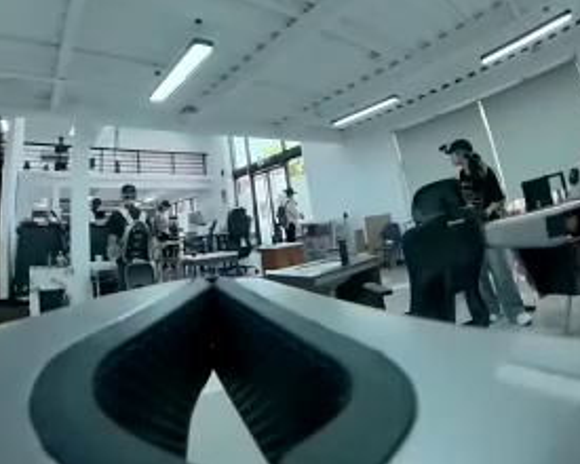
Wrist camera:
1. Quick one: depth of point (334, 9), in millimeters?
Around 2231 mm.
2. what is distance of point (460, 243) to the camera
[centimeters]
Around 162.6 cm.
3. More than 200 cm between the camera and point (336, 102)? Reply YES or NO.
YES.
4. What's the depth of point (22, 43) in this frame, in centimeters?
Around 185.6 cm.
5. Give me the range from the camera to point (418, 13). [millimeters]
Around 2757 mm.
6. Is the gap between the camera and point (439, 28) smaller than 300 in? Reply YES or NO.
YES.
